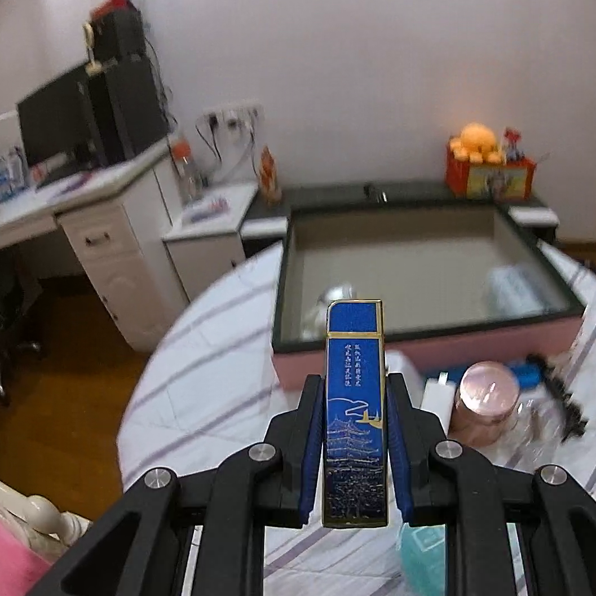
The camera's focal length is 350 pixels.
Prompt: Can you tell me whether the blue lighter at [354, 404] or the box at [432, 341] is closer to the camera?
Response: the blue lighter

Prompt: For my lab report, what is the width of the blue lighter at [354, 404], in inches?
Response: 0.7 inches

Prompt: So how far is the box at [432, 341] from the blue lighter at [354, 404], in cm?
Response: 17.2 centimeters

